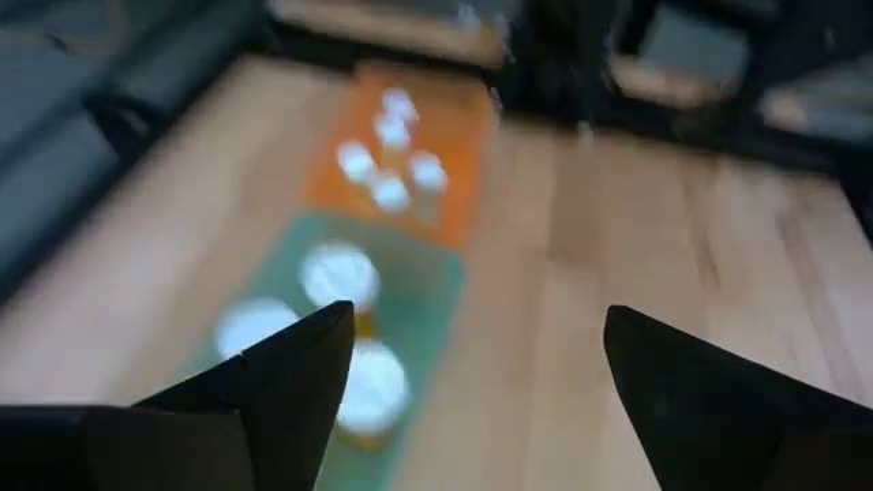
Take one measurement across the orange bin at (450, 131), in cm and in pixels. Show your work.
True size ≈ 12.6 cm
Edges: (338, 126), (480, 170)
Size in the image = √((480 - 338)² + (170 - 126)²) = 149 px
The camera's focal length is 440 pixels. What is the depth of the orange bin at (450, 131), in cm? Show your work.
Distance from the camera = focal length × true size / size in the image = 440 × 12.6 / 149 = 37.2 cm
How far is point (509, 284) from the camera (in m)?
0.37
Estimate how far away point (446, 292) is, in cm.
30.9
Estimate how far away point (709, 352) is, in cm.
7.7
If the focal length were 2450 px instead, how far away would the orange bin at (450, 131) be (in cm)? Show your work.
Distance from the camera = focal length × true size / size in the image = 2450 × 12.6 / 149 = 207.2 cm
